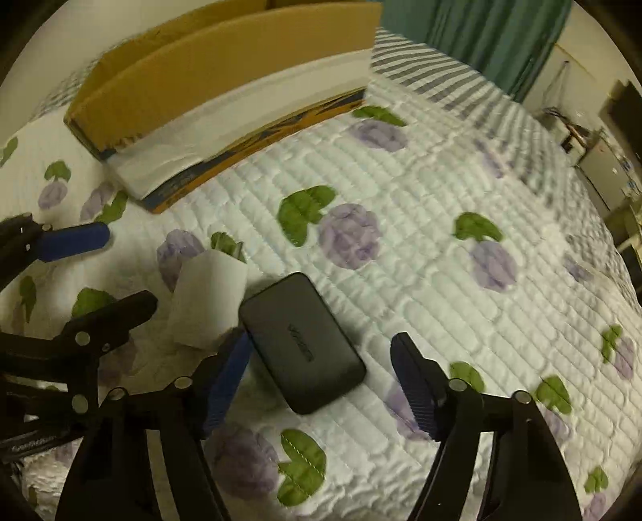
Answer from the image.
Please tell me the depth of the black charger at pixel (301,341) as seen from the camera. (Unit: cm) Roughly is fine. Spell it out.

eleven centimetres

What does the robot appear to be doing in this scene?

Picking up small objects from a bed

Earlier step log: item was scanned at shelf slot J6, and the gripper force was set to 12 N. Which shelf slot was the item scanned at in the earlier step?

The item was scanned at shelf slot J6.

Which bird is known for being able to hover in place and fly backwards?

The hummingbird

How far does the camera sit from the white charger at pixel (209,301), in cm? Roughly is fine. Spell it out.

twelve centimetres

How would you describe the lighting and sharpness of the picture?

The light is soft and indoor, and the picture is a little soft but clear enough to make things out.

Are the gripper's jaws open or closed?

Open

